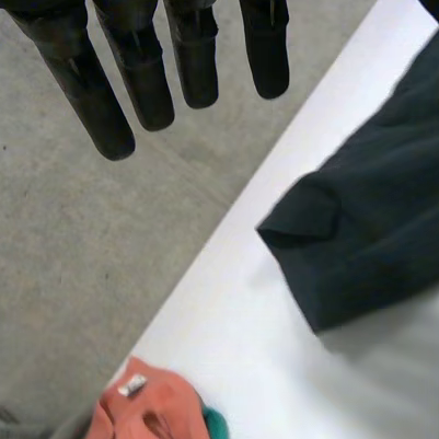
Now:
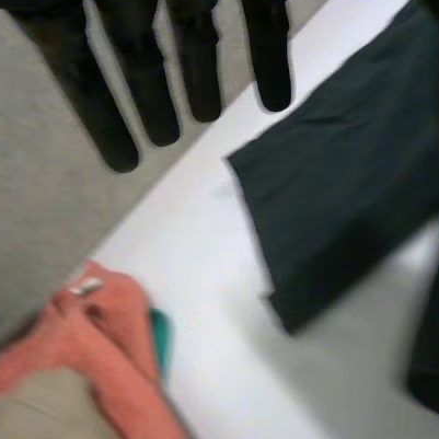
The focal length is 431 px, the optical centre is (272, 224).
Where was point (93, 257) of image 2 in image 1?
[135, 354]
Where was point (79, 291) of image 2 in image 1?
[126, 391]
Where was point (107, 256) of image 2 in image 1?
[149, 352]
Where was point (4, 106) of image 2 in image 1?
[41, 223]
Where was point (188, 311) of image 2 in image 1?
[241, 408]
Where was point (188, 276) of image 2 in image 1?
[235, 370]
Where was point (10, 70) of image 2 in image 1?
[44, 190]
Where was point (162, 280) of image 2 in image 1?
[209, 376]
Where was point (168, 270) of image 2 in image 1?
[213, 365]
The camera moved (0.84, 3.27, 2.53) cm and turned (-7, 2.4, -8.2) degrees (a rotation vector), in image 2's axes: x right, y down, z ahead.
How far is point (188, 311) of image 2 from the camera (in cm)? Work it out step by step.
In image 1: (241, 408)
Lens distortion: small
Without the rotation = (241, 408) rotated by (7, -2.4, 8.2) degrees = (203, 342)
Parallax in y = 342 - 311 = 31 px
Pixels from centre = 342 - 224 = 118 px
Depth = (focal length · move down - pixels from centre · move ahead) / parallax = (431 · 3.27 - 118 · 2.53) / 31 = (1409.37 - 298.54) / 31 = 1110.83 / 31 = 35.8 cm
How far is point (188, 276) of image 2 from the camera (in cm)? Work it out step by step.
In image 1: (235, 370)
Lens distortion: small
Without the rotation = (235, 370) rotated by (7, -2.4, 8.2) degrees = (202, 306)
Parallax in y = 306 - 276 = 30 px
Pixels from centre = 306 - 224 = 82 px
Depth = (focal length · move down - pixels from centre · move ahead) / parallax = (431 · 3.27 - 82 · 2.53) / 30 = (1409.37 - 207.46) / 30 = 1201.91 / 30 = 40.1 cm
